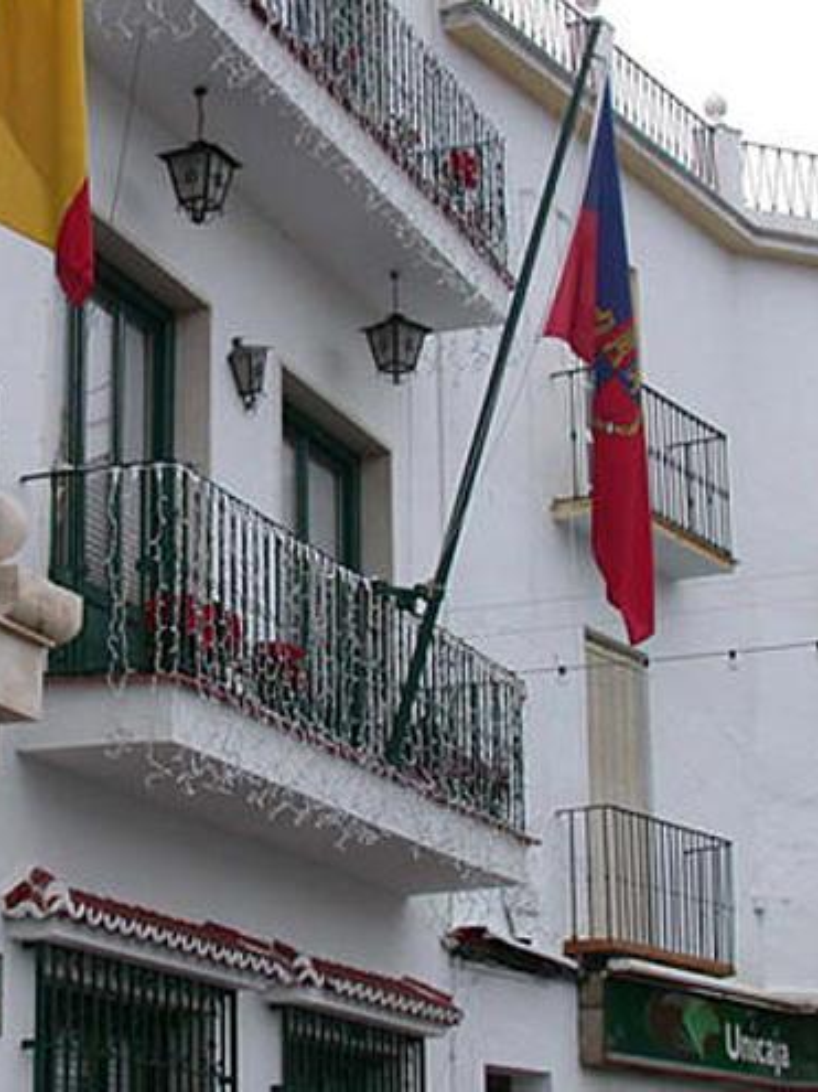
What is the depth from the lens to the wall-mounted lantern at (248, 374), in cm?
1515.6
